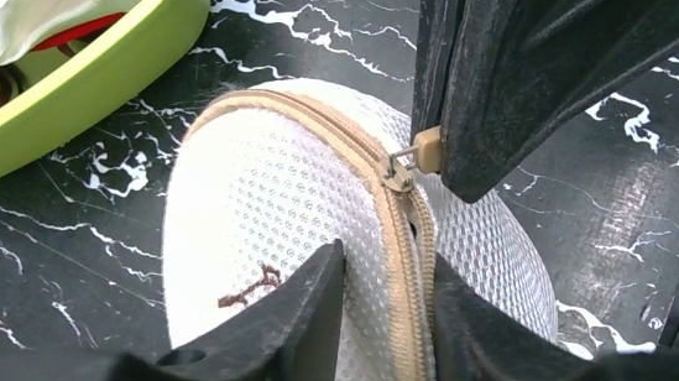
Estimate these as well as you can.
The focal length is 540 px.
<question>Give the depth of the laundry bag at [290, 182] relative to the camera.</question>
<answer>14.3 cm</answer>
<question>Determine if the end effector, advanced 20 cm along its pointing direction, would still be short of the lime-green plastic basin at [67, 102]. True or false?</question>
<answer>false</answer>
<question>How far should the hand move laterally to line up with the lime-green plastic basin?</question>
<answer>left 16.9 cm</answer>
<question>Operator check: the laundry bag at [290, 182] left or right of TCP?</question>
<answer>left</answer>
